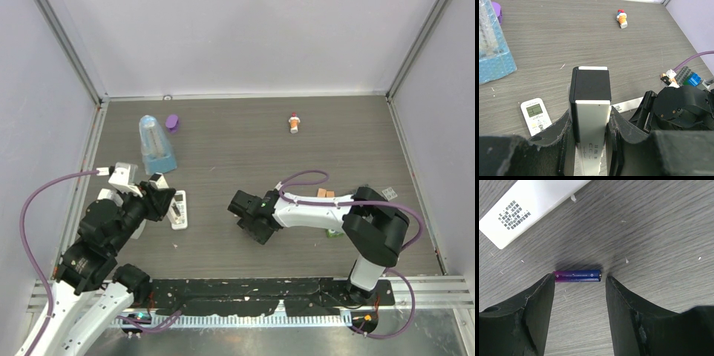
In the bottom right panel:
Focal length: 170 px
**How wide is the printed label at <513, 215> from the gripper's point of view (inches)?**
0.6

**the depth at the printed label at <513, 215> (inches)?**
5.1

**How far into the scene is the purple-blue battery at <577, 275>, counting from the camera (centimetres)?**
14.8

